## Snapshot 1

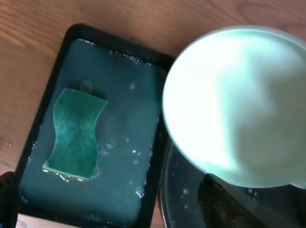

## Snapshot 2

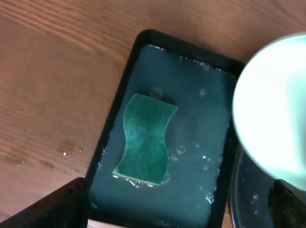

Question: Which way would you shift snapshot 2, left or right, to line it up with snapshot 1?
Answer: left

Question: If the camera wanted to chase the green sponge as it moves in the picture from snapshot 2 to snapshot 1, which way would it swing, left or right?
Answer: left

